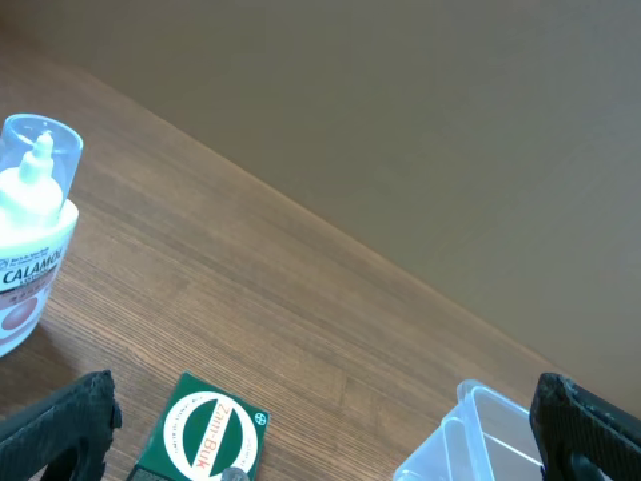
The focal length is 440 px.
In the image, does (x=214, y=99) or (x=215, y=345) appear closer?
(x=215, y=345)

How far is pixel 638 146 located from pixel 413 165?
0.276 meters

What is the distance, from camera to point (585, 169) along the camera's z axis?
1.794 ft

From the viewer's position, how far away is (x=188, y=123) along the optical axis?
60.0 cm

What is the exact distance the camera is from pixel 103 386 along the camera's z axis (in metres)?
0.092

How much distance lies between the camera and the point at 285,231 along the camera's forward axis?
21.13 inches

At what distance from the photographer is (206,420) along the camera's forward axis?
245mm

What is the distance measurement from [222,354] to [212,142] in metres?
0.366

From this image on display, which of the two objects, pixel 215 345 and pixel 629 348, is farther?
pixel 629 348

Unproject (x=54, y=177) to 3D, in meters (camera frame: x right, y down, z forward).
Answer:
(-0.122, -0.029, 0.200)

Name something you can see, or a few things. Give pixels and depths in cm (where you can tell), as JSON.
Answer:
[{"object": "container", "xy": [486, 434]}, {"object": "Zam-Buk box", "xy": [207, 434], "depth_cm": 23.9}]

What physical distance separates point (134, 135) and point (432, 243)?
16.43 inches

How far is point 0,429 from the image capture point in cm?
6.7

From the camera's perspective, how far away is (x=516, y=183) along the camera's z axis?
56.8 centimetres

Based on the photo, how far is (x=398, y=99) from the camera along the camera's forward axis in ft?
1.792

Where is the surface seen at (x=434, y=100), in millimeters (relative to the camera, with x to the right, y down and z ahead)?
(143, -175, 540)

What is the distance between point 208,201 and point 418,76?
295 mm

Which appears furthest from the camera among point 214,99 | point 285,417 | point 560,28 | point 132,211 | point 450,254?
point 450,254
